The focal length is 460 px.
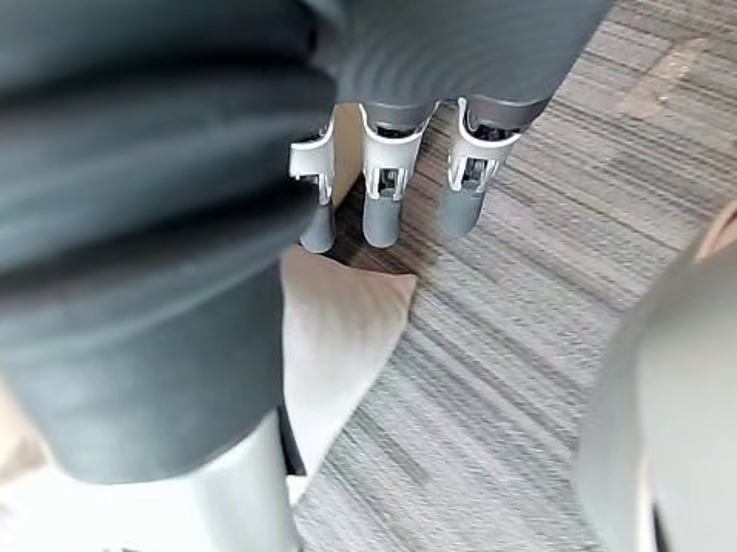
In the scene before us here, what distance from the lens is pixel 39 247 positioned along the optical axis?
4.8 centimetres

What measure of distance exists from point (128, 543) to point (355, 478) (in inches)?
24.41

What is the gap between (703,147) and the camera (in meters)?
0.51

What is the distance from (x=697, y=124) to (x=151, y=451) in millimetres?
622

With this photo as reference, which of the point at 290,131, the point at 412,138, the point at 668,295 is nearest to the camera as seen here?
the point at 290,131

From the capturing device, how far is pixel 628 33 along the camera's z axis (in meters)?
0.56

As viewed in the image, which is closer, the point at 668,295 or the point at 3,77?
the point at 3,77

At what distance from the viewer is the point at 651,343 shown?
0.336 ft

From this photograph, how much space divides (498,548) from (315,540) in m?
0.26

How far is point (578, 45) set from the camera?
0.08 meters

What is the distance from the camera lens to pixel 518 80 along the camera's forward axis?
0.09 m

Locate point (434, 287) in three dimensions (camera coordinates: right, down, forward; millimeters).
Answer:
(86, 15, 619)

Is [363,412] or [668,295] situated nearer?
[668,295]

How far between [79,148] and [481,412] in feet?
1.92

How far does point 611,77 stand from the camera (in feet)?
1.83

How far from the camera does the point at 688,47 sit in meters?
0.53

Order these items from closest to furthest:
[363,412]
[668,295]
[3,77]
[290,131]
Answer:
[3,77] < [290,131] < [668,295] < [363,412]

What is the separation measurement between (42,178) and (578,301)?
568 millimetres

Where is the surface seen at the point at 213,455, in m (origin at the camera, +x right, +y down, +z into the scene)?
(-0.022, 0.026, 0.066)

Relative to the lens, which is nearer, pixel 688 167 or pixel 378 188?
pixel 378 188

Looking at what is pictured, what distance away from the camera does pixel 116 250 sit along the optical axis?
5.0cm

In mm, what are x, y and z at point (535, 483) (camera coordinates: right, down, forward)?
(190, 237, 541)

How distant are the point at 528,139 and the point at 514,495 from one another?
16.85 inches
